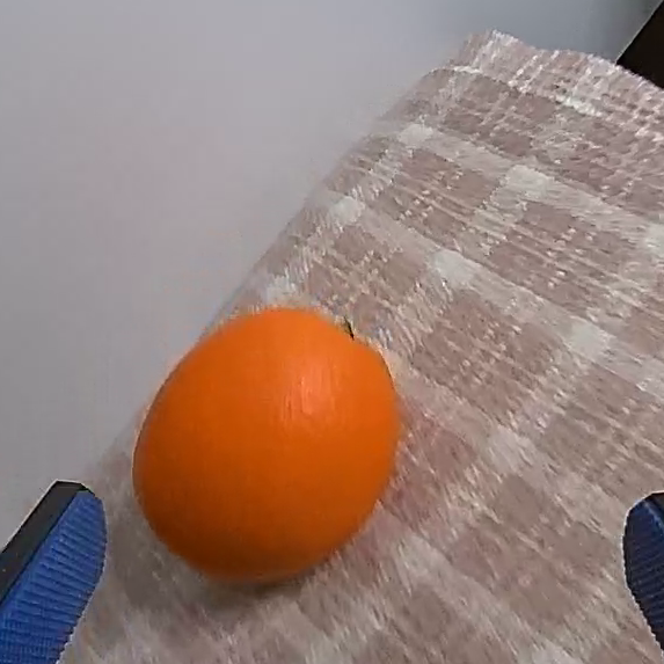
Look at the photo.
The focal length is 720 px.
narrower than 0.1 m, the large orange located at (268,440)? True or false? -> true
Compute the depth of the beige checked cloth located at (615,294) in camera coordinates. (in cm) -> 19.2 cm
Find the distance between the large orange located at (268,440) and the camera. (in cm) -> 15.9 cm
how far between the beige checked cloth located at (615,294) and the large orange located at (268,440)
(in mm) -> 104 mm
